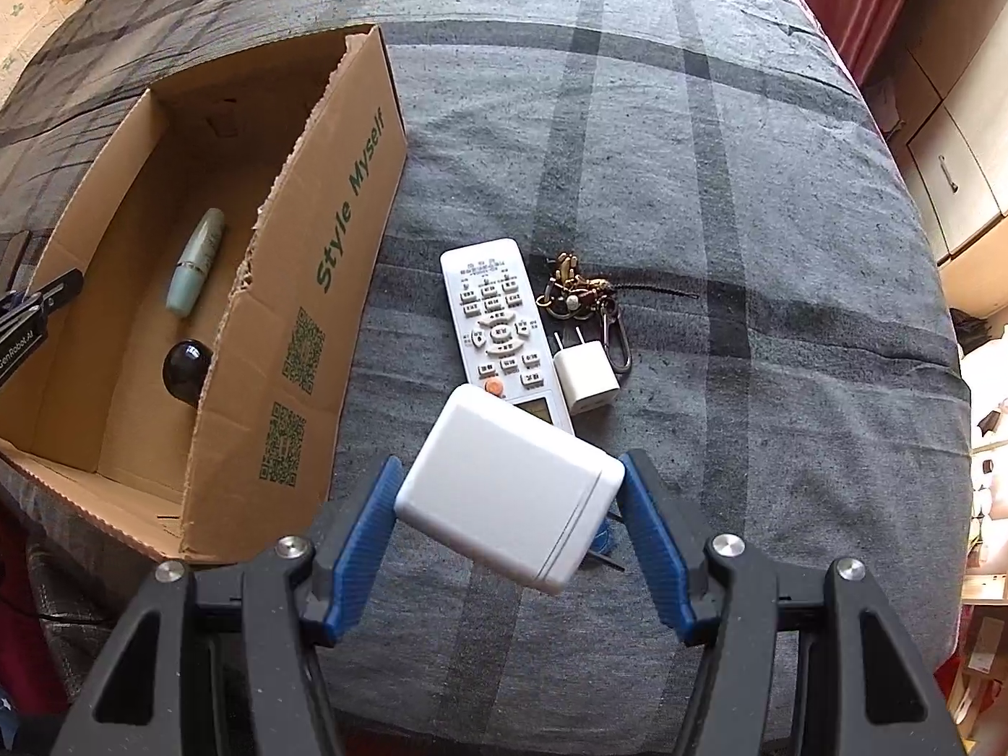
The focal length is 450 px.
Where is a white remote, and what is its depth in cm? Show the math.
Pixel: (504, 346)
Edges: (462, 356), (544, 333)
Size in pixels = √((544 - 462)² + (356 - 333)²) = 85 px
Physical size ≈ 4.6 cm
Distance from the camera = focal length × physical size / size in pixels = 450 × 4.6 / 85 = 24.4 cm
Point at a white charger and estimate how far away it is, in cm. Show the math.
Pixel: (501, 486)
Edges: (422, 445), (595, 535)
Size in pixels = √((595 - 422)² + (535 - 445)²) = 195 px
Physical size ≈ 4.7 cm
Distance from the camera = focal length × physical size / size in pixels = 450 × 4.7 / 195 = 10.8 cm
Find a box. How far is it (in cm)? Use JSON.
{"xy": [287, 137], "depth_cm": 29.3}
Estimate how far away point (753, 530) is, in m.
0.20
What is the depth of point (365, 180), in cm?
23.8
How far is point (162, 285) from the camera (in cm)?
27.4
